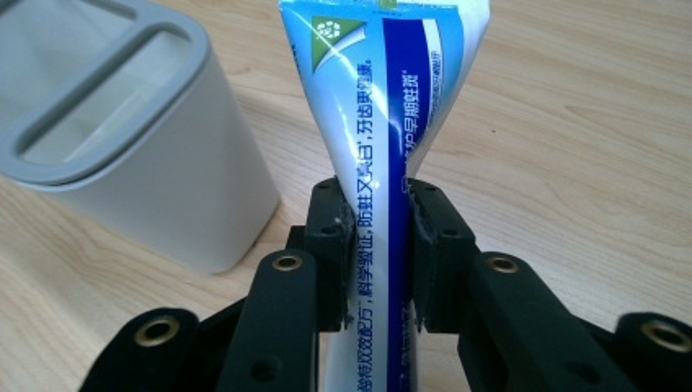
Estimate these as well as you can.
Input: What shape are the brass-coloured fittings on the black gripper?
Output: Round, like small rings
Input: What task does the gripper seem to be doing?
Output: It seems to be holding a toothpaste tube, perhaps to put it in the nearby holder.
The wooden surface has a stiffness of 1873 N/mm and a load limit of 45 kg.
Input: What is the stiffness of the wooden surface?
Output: The stiffness of the wooden surface is 1873 N/mm.
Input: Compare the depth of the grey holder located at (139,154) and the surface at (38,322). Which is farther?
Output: surface at (38,322)
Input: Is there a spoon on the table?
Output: No, there is no spoon on the table.
